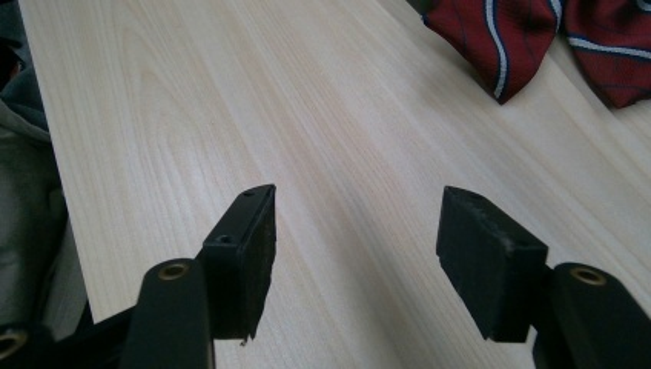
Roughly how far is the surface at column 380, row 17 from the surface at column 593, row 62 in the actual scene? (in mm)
The vector from the surface at column 380, row 17 to the surface at column 593, row 62 has a length of 111 mm.

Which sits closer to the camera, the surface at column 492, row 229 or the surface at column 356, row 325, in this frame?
Comparing the surface at column 492, row 229 and the surface at column 356, row 325, the smaller distance from the camera belongs to the surface at column 492, row 229.

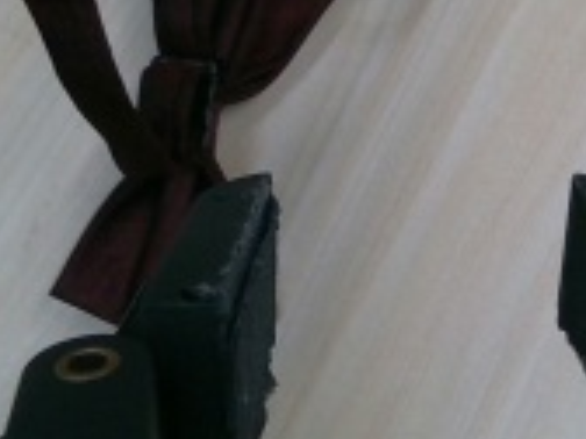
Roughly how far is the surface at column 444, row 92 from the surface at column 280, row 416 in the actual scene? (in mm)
The vector from the surface at column 444, row 92 to the surface at column 280, row 416 has a length of 109 mm.

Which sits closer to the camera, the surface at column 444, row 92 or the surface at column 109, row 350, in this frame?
Comparing the surface at column 444, row 92 and the surface at column 109, row 350, the smaller distance from the camera belongs to the surface at column 109, row 350.

